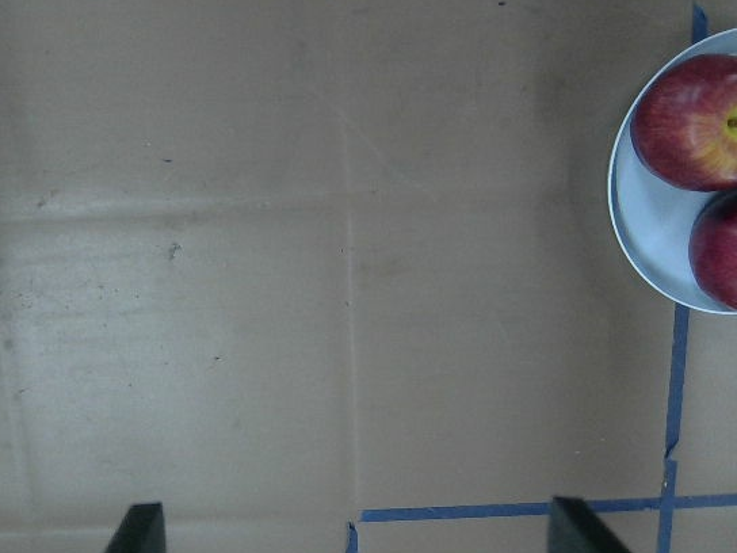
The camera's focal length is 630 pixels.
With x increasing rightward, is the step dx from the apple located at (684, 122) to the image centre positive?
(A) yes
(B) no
(B)

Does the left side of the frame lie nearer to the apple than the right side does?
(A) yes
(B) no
(B)

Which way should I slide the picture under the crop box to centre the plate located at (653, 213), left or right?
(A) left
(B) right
(A)

